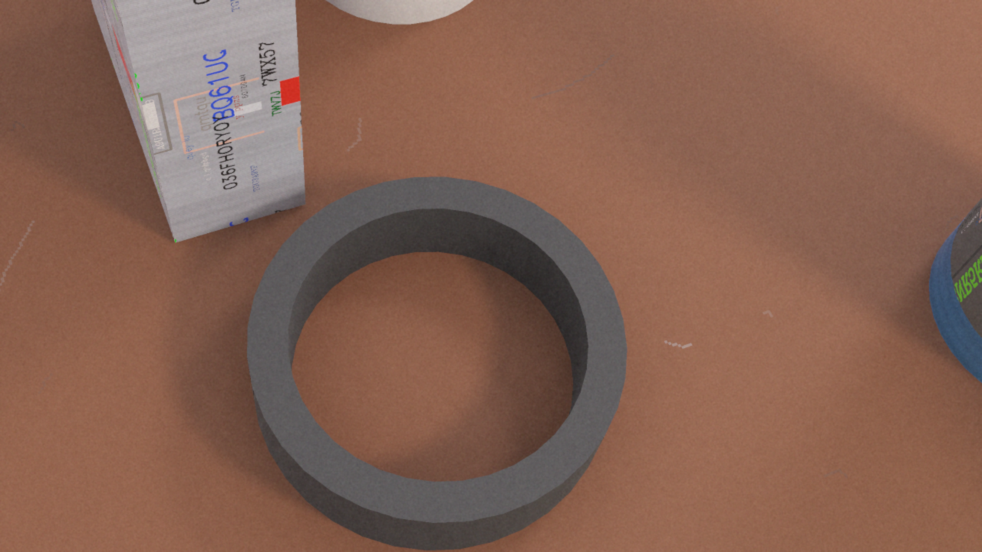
(1) checking depth order, the surface at (558, 244) or the surface at (876, 54) nearer the camera?
Solution: the surface at (558, 244)
(2) Report the depth value at the surface at (125, 31).
Solution: about 26.5 cm
(3) Please determine how far apart the surface at (914, 152) and the surface at (972, 355) are.
Solution: about 7.3 cm
(4) What's the depth to the surface at (304, 87)?
Solution: about 37.6 cm
(5) What is the Euclidean distance between the surface at (876, 54) and the surface at (125, 31)?
Solution: about 24.7 cm
(6) How much distance separates the camera from the surface at (914, 152)?
Solution: about 38.8 cm
(7) Can you tell how far the surface at (972, 355) is from the camera?
Solution: about 34.9 cm
